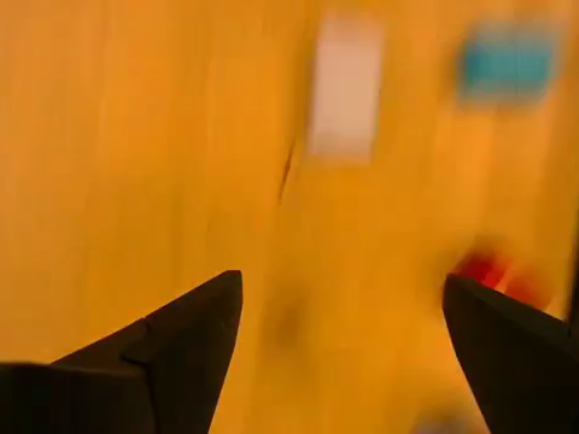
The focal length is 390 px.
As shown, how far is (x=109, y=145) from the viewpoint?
0.196m

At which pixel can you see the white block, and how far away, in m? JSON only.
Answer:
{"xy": [344, 84], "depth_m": 0.210}

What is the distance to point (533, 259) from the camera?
27.4 cm

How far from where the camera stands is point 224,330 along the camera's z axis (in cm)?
9.1

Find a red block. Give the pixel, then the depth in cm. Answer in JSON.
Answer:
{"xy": [501, 277], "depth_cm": 23.6}

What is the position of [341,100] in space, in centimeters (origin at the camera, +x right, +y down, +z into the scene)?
(2.8, -6.3, 21.0)

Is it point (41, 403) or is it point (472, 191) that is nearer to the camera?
point (41, 403)

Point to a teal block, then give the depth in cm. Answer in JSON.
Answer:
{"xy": [506, 64], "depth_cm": 24.4}

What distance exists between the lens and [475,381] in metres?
0.087

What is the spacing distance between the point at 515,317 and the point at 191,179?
0.169 m

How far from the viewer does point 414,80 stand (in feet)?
0.778

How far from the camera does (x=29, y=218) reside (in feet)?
0.621

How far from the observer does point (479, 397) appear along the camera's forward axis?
3.37 inches

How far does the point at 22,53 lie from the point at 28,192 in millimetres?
64

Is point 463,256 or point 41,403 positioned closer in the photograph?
point 41,403

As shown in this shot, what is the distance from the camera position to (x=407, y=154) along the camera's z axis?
0.240 m

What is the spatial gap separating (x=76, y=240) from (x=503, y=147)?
0.265m

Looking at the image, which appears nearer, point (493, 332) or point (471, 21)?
point (493, 332)

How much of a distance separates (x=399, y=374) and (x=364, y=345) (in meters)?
0.035

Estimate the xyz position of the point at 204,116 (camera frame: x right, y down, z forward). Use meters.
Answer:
(-0.044, -0.053, 0.206)
